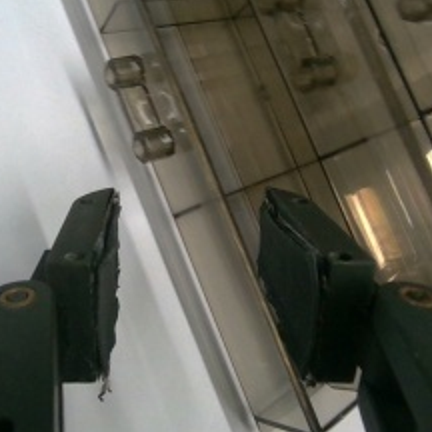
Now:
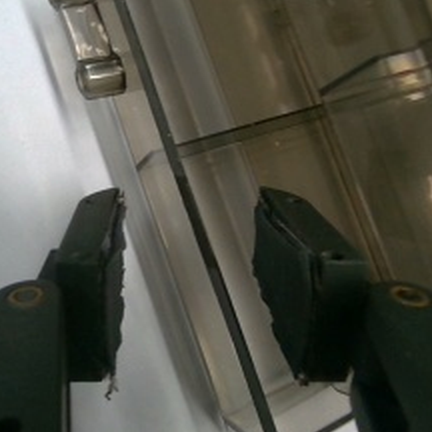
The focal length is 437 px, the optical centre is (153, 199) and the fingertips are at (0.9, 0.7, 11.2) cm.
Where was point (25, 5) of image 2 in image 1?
[71, 80]
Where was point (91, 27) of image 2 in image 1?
[142, 104]
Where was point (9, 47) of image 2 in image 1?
[61, 115]
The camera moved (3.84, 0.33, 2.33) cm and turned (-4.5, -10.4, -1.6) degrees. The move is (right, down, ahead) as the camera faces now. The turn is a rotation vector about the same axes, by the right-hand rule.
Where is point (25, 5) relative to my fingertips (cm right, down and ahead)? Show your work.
Same point in image 1: (71, 80)
Lens distortion: small
With the camera's turn undone = (71, 80) rotated by (4.5, 10.4, 1.6) degrees = (154, 43)
Parallax in x = 154 − 25 = 129 px
Pixels from centre = 154 − 153 = 1 px
Depth = (focal length × move right − pixels from centre × move ahead) / parallax = (437 × 3.84 − 1 × 2.33) / 129 = (1678.08 − 2.33) / 129 = 1675.75 / 129 = 13.0 cm
Right of the camera = (x − centre x) × depth / focal length = (25 − 153) × 13.0 / 437 = -3.8 cm
Down from the camera = (y − centre y) × depth / focal length = (5 − 199) × 13.0 / 437 = -5.8 cm
From the fingertips = (right, down, depth) − fingertips = (-3.8, -5.8, 13.0) − (0.9, 0.7, 11.2) = (-4.7, -6.5, 1.8) cm
Between the fingers? no
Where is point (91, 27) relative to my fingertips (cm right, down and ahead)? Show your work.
Same point in image 1: (142, 104)
Lens distortion: small
With the camera's turn undone = (142, 104) rotated by (4.5, 10.4, 1.6) degrees = (226, 67)
Parallax in x = 226 − 91 = 135 px
Pixels from centre = 226 − 153 = 73 px
Depth = (focal length × move right − pixels from centre × move ahead) / parallax = (437 × 3.84 − 73 × 2.33) / 135 = (1678.08 − 170.09) / 135 = 1507.99 / 135 = 11.2 cm
Right of the camera = (x − centre x) × depth / focal length = (91 − 153) × 11.2 / 437 = -1.6 cm
Down from the camera = (y − centre y) × depth / focal length = (27 − 199) × 11.2 / 437 = -4.4 cm
From the fingertips = (right, down, depth) − fingertips = (-1.6, -4.4, 11.2) − (0.9, 0.7, 11.2) = (-2.5, -5.1, 0.0) cm
Between the fingers? no
